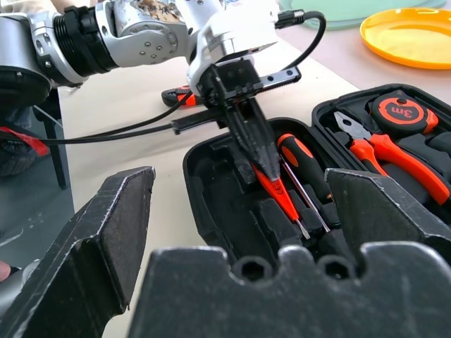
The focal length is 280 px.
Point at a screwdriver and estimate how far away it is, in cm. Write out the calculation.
Position in the image: (307, 169)
Opposite edges: (296, 175), (316, 161)
Size in pixels = √((316 − 296)² + (175 − 161)²) = 24 px
Physical size ≈ 2.4 cm
Depth = focal length × physical size ÷ size in pixels = 280 × 2.4 ÷ 24 = 28.0 cm
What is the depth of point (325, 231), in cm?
22.2
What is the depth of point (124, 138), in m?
0.35
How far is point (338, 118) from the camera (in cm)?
30.3
